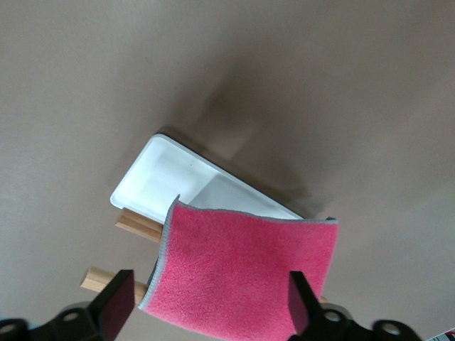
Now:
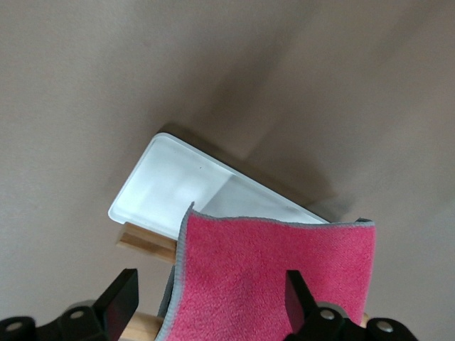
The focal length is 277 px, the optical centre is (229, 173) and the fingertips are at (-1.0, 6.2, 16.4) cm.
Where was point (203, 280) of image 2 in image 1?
[182, 256]
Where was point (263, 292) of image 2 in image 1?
[232, 271]
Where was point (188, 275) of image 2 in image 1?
[170, 252]
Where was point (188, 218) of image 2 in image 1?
[173, 207]
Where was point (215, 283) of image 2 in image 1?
[191, 260]
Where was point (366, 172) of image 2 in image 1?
[337, 176]
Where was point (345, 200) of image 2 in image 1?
[318, 200]
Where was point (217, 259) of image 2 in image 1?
[195, 241]
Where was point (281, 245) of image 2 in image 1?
[252, 234]
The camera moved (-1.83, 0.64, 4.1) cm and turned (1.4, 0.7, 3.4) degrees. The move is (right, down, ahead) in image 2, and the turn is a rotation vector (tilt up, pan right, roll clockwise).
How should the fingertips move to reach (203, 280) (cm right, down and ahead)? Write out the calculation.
In image 1: (182, 256)
Lens distortion: small
Corrected for the turn = (182, 256) rotated by (-1.4, -0.7, -3.4) degrees = (183, 266)
Parallax in x = 183 - 203 = -20 px
Pixels from centre = 183 - 229 = -46 px
Depth = (focal length × move right - pixels from centre × move ahead) / parallax = (277 × (-1.83) - (-46) × 4.1) / (-20) = (-506.91 - (-188.6)) / (-20) = -318.31 / (-20) = 15.9 cm
Right of the camera = (x - centre x) × depth / focal length = (203 - 229) × 15.9 / 277 = -1.5 cm
Down from the camera = (y - centre y) × depth / focal length = (280 - 173) × 15.9 / 277 = 6.1 cm
Offset = (right, down, depth) - fingertips = (-1.5, 6.1, 15.9) - (-1.0, 6.2, 16.4) = (-0.5, -0.1, -0.5) cm
Between the fingers? yes
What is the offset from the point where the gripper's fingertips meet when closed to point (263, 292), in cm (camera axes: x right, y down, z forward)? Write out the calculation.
In image 1: (232, 271)
Lens distortion: small
Corrected for the turn = (232, 271) rotated by (-1.4, -0.7, -3.4) degrees = (235, 278)
Parallax in x = 235 - 263 = -28 px
Pixels from centre = 235 - 229 = 6 px
Depth = (focal length × move right - pixels from centre × move ahead) / parallax = (277 × (-1.83) - 6 × 4.1) / (-28) = (-506.91 - 24.6) / (-28) = -531.51 / (-28) = 19.0 cm
Right of the camera = (x - centre x) × depth / focal length = (263 - 229) × 19.0 / 277 = 2.3 cm
Down from the camera = (y - centre y) × depth / focal length = (292 - 173) × 19.0 / 277 = 8.2 cm
Offset = (right, down, depth) - fingertips = (2.3, 8.2, 19.0) - (-1.0, 6.2, 16.4) = (3.3, 2.0, 2.6) cm
Between the fingers? no
